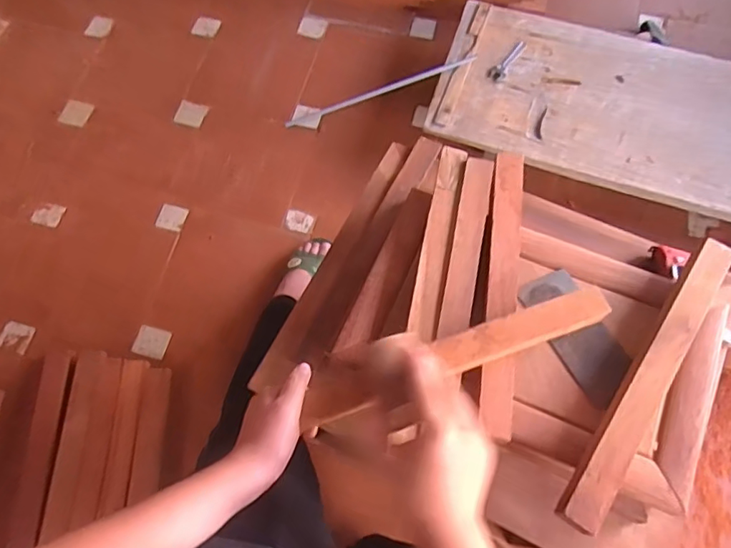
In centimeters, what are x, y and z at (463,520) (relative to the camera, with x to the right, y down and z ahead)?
(7.3, 18.5, 41.4)

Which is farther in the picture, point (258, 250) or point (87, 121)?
point (87, 121)

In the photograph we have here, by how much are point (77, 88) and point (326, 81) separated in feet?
2.31

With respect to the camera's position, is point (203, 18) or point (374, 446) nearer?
point (374, 446)

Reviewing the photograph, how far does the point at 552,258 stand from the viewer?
64.9 centimetres

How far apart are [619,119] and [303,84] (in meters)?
0.80

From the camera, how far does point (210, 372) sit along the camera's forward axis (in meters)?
1.15

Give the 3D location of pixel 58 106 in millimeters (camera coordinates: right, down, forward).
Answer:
(-857, -468, 1457)

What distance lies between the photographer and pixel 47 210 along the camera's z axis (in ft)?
4.23

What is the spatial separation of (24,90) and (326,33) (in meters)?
0.88

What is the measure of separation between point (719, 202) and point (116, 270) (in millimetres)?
1329

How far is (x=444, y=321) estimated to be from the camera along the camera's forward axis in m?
0.58

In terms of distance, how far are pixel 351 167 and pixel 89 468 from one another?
0.90 meters

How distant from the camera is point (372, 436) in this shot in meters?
0.48

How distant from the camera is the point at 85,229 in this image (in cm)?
128.2

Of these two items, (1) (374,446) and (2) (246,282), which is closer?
(1) (374,446)

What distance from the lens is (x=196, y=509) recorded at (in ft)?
1.40

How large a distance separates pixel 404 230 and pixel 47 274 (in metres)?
0.98

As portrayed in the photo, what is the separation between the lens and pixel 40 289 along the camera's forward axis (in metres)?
1.21

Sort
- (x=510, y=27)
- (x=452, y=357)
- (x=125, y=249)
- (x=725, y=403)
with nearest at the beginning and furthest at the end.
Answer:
1. (x=452, y=357)
2. (x=725, y=403)
3. (x=125, y=249)
4. (x=510, y=27)

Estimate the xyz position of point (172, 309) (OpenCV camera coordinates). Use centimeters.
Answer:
(-44.5, 8.2, 122.0)

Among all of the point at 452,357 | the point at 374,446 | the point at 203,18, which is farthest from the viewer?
the point at 203,18

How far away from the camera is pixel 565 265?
25.43 inches
